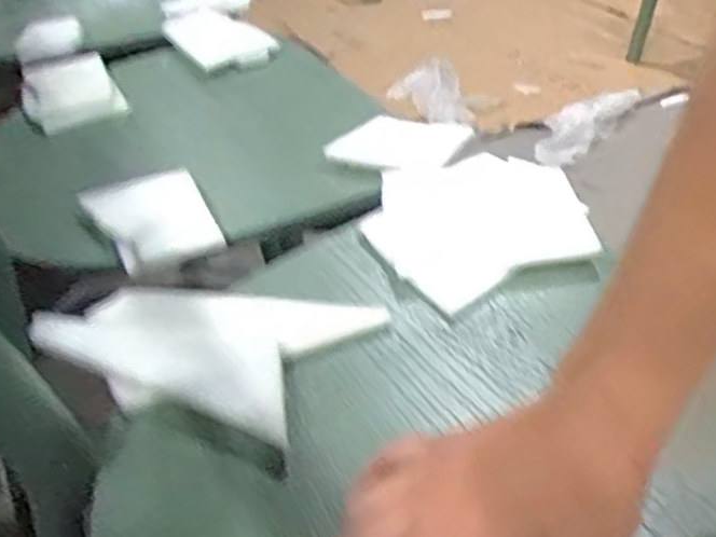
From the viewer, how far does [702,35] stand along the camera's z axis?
84.38 inches

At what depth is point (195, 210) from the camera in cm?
72.3

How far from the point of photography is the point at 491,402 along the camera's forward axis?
0.470 m

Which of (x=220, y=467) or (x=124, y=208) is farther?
(x=124, y=208)

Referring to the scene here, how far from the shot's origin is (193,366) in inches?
19.25

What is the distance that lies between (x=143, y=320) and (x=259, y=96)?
49.1cm

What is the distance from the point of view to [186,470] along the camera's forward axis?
17.28 inches

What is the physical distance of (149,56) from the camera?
3.038 ft

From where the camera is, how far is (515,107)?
1940mm

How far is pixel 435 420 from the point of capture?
0.465 m

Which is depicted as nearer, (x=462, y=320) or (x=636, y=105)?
(x=462, y=320)

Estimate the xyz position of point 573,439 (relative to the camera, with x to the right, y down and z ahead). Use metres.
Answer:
(0.087, 0.069, 0.293)

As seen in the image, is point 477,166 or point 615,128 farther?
point 615,128

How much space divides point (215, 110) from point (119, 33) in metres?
0.297

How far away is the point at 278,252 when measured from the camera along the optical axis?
1.936 feet

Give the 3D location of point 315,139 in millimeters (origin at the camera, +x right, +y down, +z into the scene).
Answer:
(-59, -181, 1038)

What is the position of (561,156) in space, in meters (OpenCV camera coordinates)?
(0.469, -0.258, 1.673)

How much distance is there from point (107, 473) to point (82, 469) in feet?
0.059

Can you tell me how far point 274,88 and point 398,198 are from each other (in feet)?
1.335

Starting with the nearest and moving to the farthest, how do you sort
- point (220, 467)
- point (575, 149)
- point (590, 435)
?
1. point (590, 435)
2. point (220, 467)
3. point (575, 149)

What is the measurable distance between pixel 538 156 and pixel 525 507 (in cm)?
145.9

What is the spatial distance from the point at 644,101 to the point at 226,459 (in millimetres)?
1631

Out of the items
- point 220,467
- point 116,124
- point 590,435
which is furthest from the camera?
point 116,124
